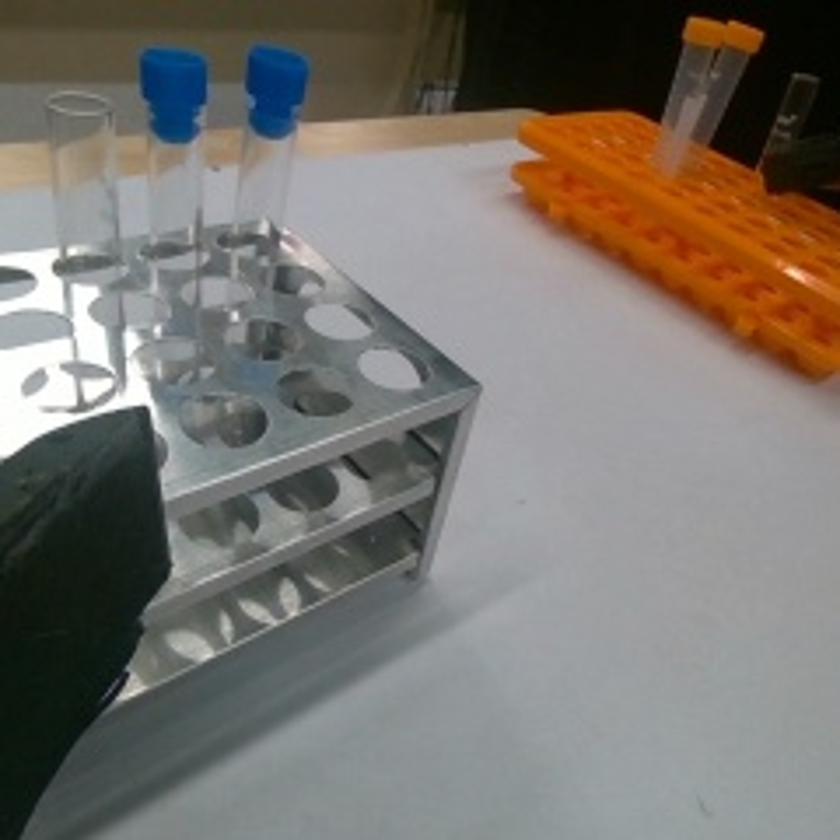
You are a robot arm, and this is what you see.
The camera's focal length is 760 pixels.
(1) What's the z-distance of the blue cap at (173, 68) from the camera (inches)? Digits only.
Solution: 7.1
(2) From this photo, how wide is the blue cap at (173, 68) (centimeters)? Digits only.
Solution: 1.4
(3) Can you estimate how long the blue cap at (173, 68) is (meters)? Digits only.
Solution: 0.021
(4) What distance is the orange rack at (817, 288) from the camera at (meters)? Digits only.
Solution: 0.369
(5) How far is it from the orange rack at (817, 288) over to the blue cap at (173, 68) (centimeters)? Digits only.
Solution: 30.9
